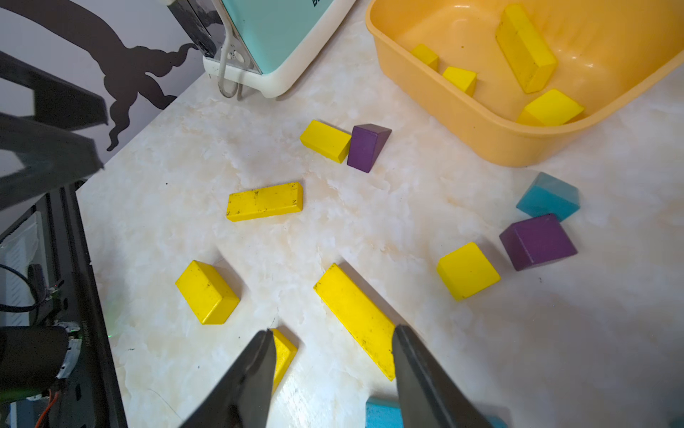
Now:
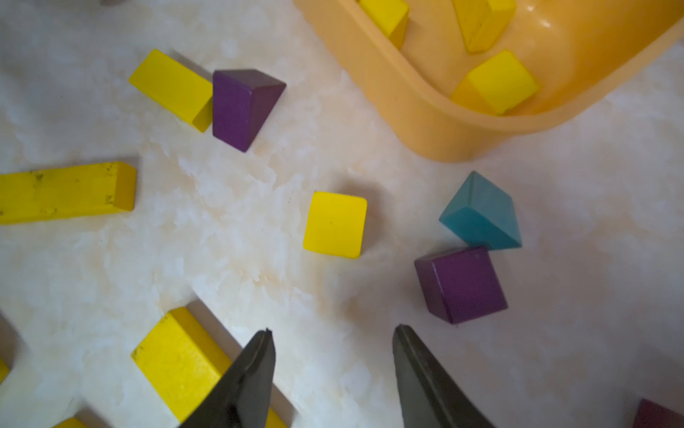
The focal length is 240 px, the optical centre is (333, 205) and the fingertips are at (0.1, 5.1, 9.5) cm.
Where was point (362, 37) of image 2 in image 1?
[449, 96]
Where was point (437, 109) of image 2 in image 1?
[506, 128]
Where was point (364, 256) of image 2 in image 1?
[459, 234]
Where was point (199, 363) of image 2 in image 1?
[356, 293]
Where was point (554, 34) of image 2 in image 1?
[599, 70]
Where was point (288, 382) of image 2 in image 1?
[410, 314]
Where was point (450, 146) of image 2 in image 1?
[517, 152]
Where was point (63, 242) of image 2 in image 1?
[264, 230]
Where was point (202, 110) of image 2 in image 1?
[343, 150]
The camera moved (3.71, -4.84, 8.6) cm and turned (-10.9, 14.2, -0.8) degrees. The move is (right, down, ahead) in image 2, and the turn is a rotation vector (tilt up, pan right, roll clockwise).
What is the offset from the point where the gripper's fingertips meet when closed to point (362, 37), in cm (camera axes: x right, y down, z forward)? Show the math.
In image 1: (449, 96)
Lens distortion: small
With the camera's turn undone = (449, 96) rotated by (10.9, -14.2, 0.8) degrees = (392, 49)
Shift in x = 392 − 362 = 30 px
Pixels from centre = 392 − 333 = 59 px
Depth = (focal length × move right − pixels from centre × move ahead) / shift = (240 × 3.71 − 59 × 8.6) / 30 = (890.4 − 507.4) / 30 = 383 / 30 = 12.8 cm
Right of the camera ≈ 1.6 cm
Down from the camera ≈ -8.4 cm
From the fingertips = (right, down, depth) − fingertips = (1.6, -8.4, 12.8) − (0.1, 5.1, 9.5) = (1.5, -13.5, 3.3) cm
Is that point where the fingertips would close? no
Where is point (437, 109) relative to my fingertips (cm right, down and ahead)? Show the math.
In image 1: (506, 128)
Lens distortion: small, but non-square pixels can throw off triangulation
Depth by eye ≈ 9.9 cm
Right of the camera ≈ 4.3 cm
Down from the camera ≈ -3.7 cm
From the fingertips = (right, down, depth) − fingertips = (4.3, -3.7, 9.9) − (0.1, 5.1, 9.5) = (4.2, -8.8, 0.4) cm
Is that point where the fingertips would close? no
